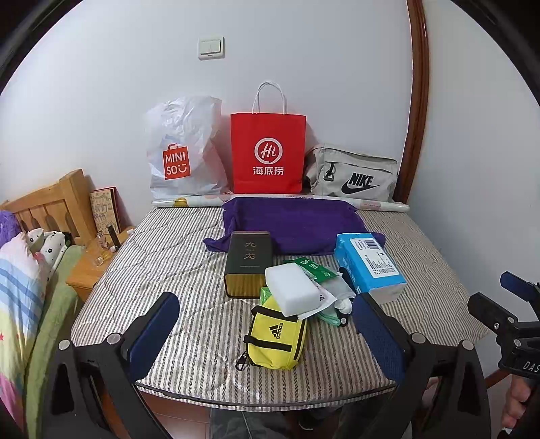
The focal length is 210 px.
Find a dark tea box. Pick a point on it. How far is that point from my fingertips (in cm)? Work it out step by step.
Where the fingertips would meet: at (266, 287), depth ≈ 13.1 cm
Dark tea box: at (249, 262), depth ≈ 33.6 cm
Ahead = object depth − fingertip depth = 33.6 − 13.1 = 20.5 cm
Right of the fingertips ≈ -2.9 cm
Down from the fingertips ≈ 1.1 cm
Distance = √(ahead² + right² + down²) = √(20.5² + (-2.9)² + 1.1²) = 20.7 cm
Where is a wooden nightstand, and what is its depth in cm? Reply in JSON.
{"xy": [91, 267], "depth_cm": 59.3}
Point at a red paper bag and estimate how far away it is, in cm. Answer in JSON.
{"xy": [268, 155], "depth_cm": 60.9}
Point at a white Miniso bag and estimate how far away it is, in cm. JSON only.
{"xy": [182, 152], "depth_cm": 52.7}
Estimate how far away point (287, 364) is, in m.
0.232
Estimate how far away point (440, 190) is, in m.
0.566
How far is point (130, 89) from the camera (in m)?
0.504
